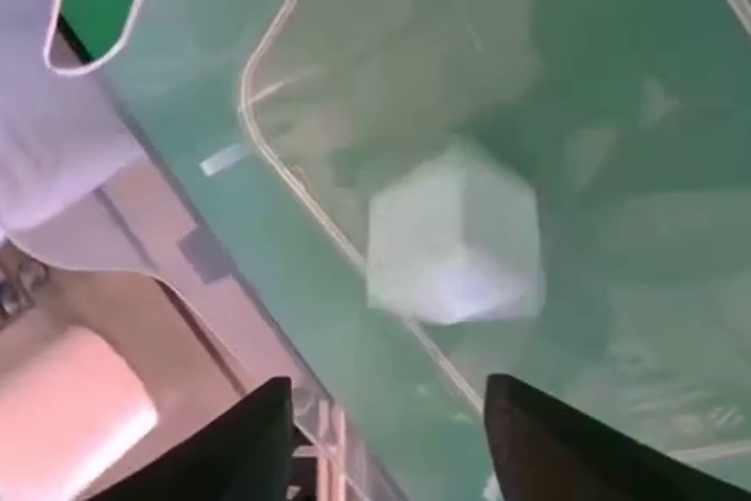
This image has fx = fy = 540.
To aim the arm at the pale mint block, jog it 0.02 metres right and 0.02 metres up.
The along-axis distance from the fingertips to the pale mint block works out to 0.03 metres.
